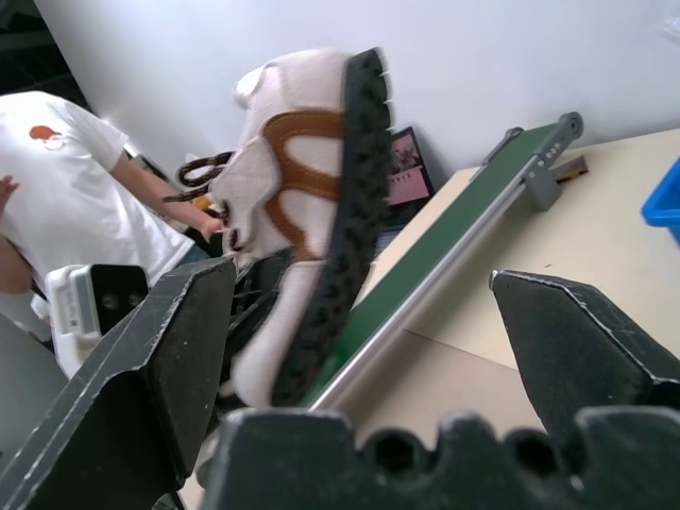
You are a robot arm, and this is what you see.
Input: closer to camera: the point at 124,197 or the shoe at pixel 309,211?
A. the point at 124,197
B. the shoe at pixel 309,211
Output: B
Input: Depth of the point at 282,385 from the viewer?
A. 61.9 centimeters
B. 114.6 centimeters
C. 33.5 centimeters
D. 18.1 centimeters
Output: D
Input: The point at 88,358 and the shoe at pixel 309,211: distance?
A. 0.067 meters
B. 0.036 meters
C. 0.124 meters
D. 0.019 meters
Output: C
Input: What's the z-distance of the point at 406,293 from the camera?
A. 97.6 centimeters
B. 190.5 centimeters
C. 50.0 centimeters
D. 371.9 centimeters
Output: C
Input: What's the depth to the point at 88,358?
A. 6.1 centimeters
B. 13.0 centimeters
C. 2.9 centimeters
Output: A
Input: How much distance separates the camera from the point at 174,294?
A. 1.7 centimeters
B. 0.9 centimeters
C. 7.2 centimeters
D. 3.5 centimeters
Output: C
